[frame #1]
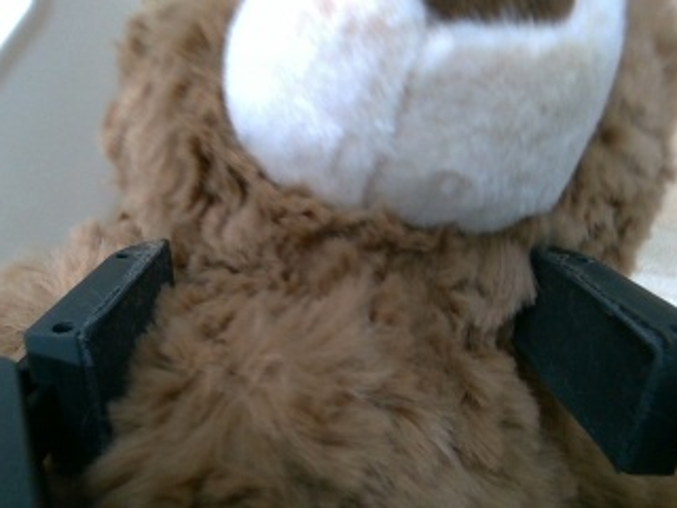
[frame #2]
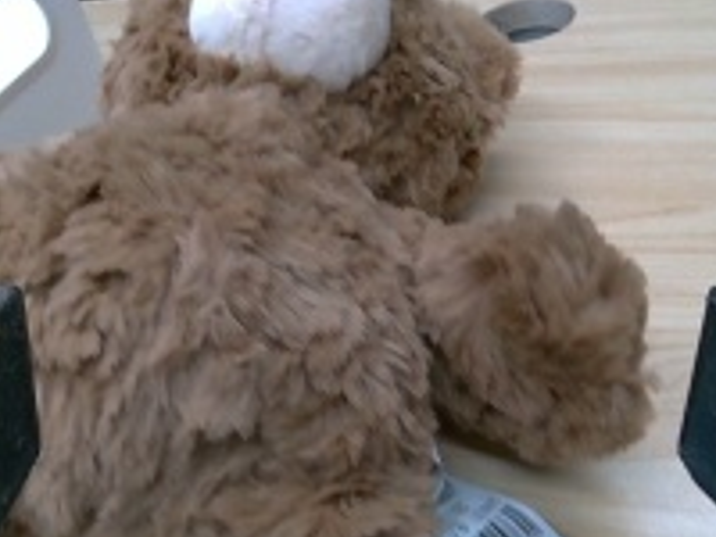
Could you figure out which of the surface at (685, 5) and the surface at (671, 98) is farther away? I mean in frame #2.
The surface at (685, 5) is deeper.
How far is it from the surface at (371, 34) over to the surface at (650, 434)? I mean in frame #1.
It comes to 7.1cm.
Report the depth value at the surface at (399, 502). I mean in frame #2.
It's about 15.6cm away.
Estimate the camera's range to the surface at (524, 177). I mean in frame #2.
31.5cm.
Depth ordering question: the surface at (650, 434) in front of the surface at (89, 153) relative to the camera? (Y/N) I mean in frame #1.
Y
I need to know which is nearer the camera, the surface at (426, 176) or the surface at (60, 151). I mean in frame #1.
The surface at (426, 176) is nearer.
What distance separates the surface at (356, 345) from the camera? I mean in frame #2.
Close to 16.5cm.
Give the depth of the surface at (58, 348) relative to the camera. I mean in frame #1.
Maybe 6.2cm.
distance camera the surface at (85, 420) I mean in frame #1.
6.5cm or so.
